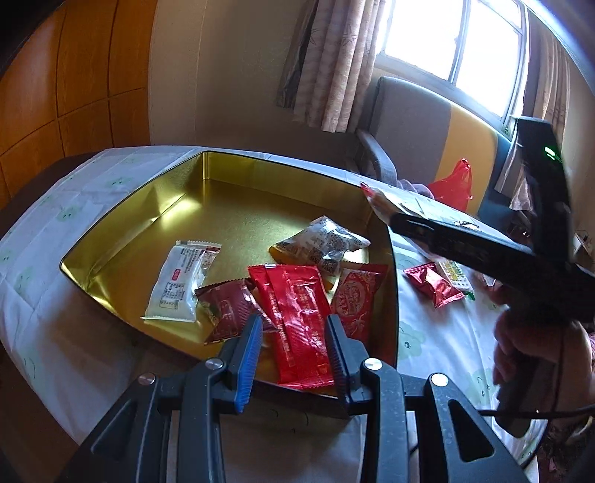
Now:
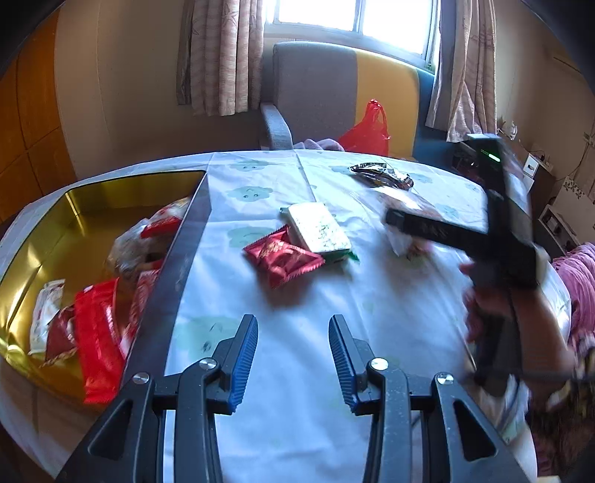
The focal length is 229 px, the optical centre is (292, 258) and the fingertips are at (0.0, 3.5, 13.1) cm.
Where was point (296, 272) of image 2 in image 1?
[448, 299]
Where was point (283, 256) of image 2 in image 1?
[441, 285]
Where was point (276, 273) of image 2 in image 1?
[439, 297]
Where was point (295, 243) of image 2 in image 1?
[444, 277]
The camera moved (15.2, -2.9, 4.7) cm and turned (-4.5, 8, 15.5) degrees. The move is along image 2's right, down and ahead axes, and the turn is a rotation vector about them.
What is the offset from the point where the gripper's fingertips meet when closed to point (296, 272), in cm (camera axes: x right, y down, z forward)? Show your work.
In image 1: (448, 299)
Lens distortion: too large to triangulate
Estimated depth ~ 19.6 cm
Right of the camera = (x - centre x) * depth / focal length = (296 - 292) * 19.6 / 229 = 0.3 cm
Down from the camera = (y - centre y) * depth / focal length = (272 - 258) * 19.6 / 229 = 1.2 cm
From the fingertips = (right, down, depth) - fingertips = (0.3, 1.2, 19.6) - (0.0, 3.5, 13.1) = (0.3, -2.3, 6.5) cm
Between the fingers? no
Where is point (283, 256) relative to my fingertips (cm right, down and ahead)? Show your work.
In image 1: (441, 285)
Lens distortion: too large to triangulate
Estimated depth ~ 20.6 cm
Right of the camera = (x - centre x) * depth / focal length = (283 - 292) * 20.6 / 229 = -0.8 cm
Down from the camera = (y - centre y) * depth / focal length = (256 - 258) * 20.6 / 229 = -0.2 cm
From the fingertips = (right, down, depth) - fingertips = (-0.8, -0.2, 20.6) - (0.0, 3.5, 13.1) = (-0.8, -3.7, 7.5) cm
Between the fingers? no
